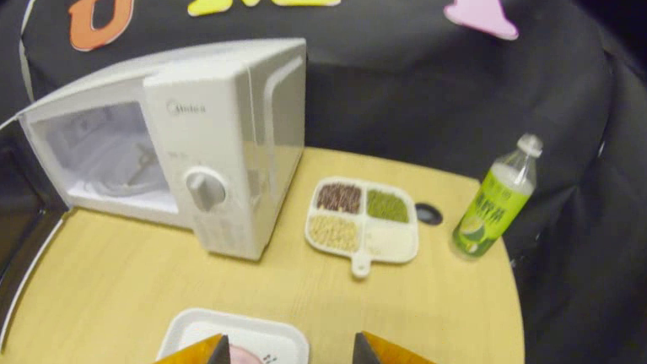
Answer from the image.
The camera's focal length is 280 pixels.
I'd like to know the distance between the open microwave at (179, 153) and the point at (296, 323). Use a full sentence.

A straight line from the open microwave at (179, 153) to the point at (296, 323) would be 8.8in long.

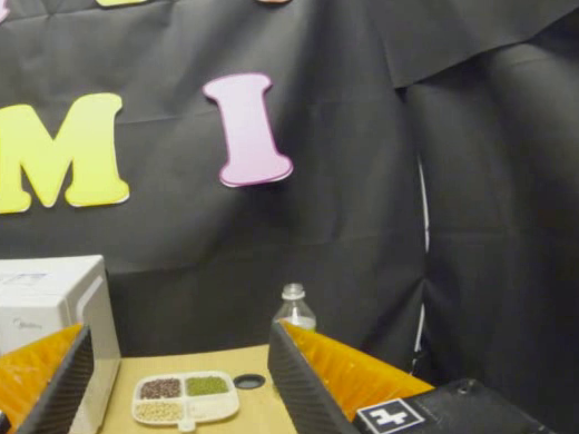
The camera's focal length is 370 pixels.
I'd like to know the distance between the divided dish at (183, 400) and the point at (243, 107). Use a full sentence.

A straight line from the divided dish at (183, 400) to the point at (243, 107) would be 26.6in long.

